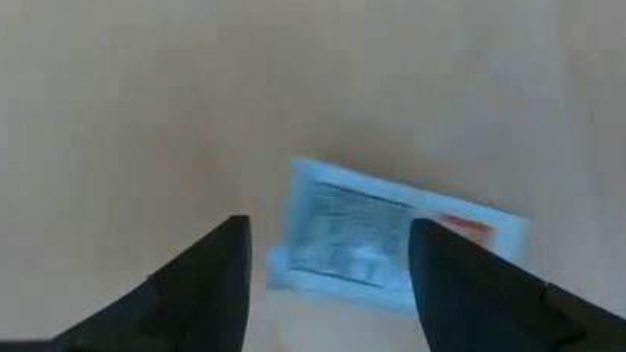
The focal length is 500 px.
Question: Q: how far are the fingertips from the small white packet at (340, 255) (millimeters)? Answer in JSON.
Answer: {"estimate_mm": 7}

